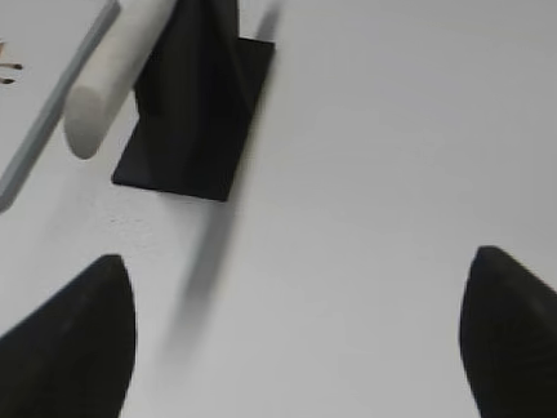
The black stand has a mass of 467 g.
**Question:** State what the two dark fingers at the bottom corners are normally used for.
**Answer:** Gripping and picking up objects

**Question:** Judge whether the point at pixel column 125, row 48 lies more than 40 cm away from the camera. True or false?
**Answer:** false

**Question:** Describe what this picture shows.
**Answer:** A pale, mostly empty surface with a black stand on a flat base at the upper left, next to a white cylindrical bar and a grey rod, with two dark gripper fingers at the bottom corners.

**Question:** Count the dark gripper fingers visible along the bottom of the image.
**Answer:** Two

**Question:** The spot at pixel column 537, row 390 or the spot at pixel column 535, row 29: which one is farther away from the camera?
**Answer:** spot at pixel column 535, row 29

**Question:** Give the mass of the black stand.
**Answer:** 467 g

